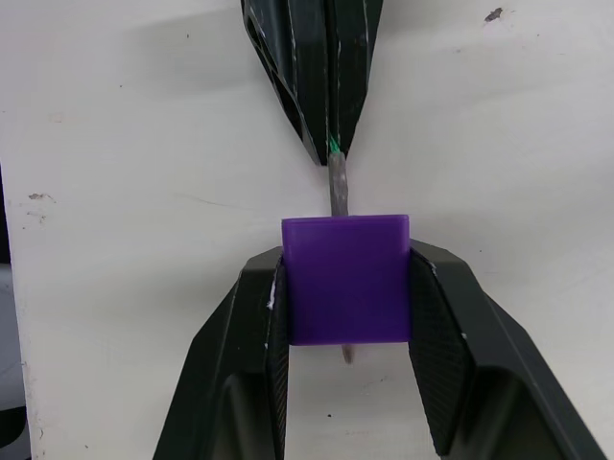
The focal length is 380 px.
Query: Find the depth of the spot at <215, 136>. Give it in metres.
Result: 0.118
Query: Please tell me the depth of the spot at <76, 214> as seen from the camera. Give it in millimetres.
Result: 114
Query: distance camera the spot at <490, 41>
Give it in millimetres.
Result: 128
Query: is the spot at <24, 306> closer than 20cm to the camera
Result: Yes.
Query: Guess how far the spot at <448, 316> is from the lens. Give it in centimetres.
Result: 6.4
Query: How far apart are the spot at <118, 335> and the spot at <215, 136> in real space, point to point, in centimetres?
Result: 6.7
